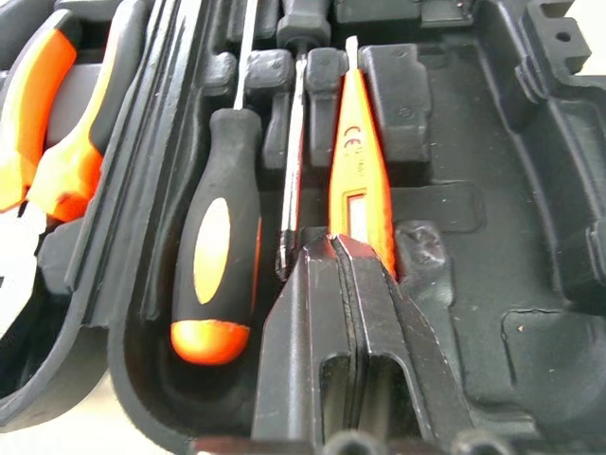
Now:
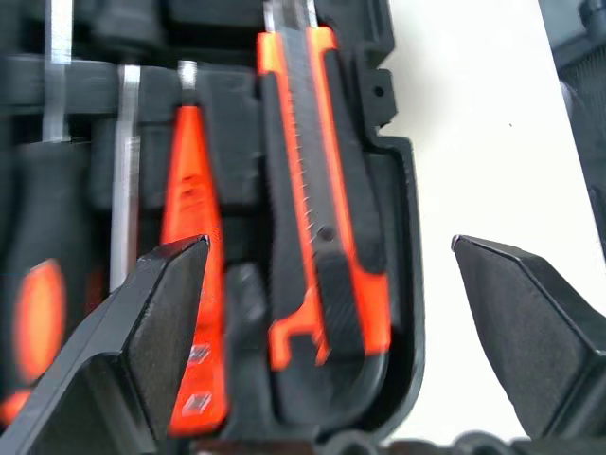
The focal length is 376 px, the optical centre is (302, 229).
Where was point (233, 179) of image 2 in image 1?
[400, 133]
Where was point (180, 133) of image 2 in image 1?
[346, 96]
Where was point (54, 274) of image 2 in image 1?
[226, 211]
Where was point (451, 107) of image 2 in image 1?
out of view
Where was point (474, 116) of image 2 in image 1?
out of view
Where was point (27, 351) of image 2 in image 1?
[196, 278]
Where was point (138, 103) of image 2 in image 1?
[308, 75]
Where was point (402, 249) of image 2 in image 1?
out of view
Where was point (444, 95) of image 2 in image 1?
out of view
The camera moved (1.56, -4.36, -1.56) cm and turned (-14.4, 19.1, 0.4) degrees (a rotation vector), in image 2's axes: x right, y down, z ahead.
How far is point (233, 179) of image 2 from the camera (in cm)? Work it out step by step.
Same point in image 1: (400, 133)
Lens distortion: small
Without the rotation = (400, 133) rotated by (14.4, -19.1, -0.4) degrees = (274, 27)
Parallax in y = 27 - 179 = -152 px
Pixels from centre = 27 - 229 = -202 px
Depth = (focal length · move down - pixels from centre · move ahead) / parallax = (376 · (-4.36) - (-202) · (-1.56)) / (-152) = (-1639.36 - 315.12) / (-152) = -1954.48 / (-152) = 12.9 cm
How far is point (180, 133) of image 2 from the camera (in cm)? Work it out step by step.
Same point in image 1: (346, 96)
Lens distortion: small
Without the rotation = (346, 96) rotated by (14.4, -19.1, -0.4) degrees = (214, -28)
Parallax in y = -28 - 133 = -161 px
Pixels from centre = -28 - 229 = -257 px
Depth = (focal length · move down - pixels from centre · move ahead) / parallax = (376 · (-4.36) - (-257) · (-1.56)) / (-161) = (-1639.36 - 400.92) / (-161) = -2040.28 / (-161) = 12.7 cm
